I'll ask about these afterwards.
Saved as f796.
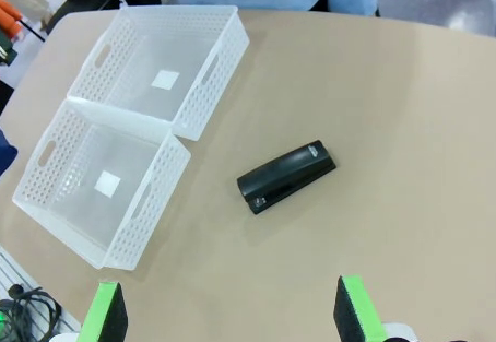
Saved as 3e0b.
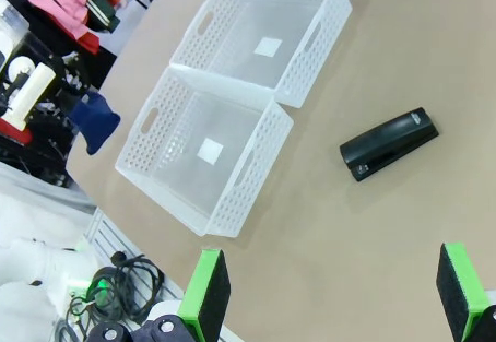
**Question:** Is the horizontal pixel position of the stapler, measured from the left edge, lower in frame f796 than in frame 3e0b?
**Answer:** yes

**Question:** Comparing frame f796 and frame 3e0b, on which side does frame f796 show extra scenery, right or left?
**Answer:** right

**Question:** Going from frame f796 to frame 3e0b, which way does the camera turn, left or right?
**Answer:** left

